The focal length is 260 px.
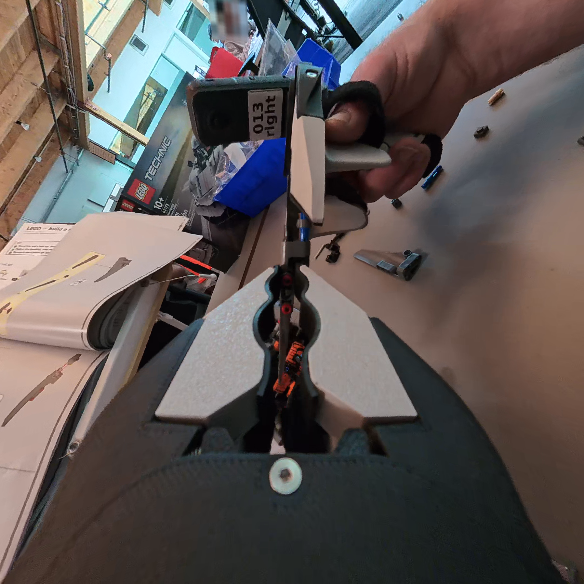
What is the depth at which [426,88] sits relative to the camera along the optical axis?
0.188 meters

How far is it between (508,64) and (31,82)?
6.509 metres

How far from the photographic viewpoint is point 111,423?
0.199 feet

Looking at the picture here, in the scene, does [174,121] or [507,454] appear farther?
[174,121]

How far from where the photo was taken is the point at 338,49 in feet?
9.063

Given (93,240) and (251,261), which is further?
(251,261)

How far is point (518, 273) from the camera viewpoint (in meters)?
0.180

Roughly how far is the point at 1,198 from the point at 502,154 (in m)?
6.798

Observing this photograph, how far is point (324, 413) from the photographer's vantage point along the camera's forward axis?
69 mm

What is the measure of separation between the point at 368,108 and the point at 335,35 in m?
3.687

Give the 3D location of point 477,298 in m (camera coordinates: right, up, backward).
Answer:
(0.135, -0.005, -0.194)

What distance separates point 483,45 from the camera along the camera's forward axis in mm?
176

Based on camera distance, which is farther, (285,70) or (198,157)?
(198,157)

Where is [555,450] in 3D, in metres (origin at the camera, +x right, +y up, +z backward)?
(0.136, -0.082, -0.137)

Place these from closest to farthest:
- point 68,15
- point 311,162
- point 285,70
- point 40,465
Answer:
point 311,162 < point 40,465 < point 285,70 < point 68,15

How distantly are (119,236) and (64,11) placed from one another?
6194 millimetres

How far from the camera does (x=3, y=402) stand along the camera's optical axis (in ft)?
0.860

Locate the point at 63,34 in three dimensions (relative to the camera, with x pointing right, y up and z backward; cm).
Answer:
(-354.4, 397.1, -403.3)

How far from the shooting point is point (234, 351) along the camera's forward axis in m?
0.081

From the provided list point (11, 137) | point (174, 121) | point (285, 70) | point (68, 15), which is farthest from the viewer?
point (11, 137)

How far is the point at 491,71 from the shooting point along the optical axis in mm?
186

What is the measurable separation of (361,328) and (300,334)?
0.193 m

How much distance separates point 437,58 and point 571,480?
0.258 m
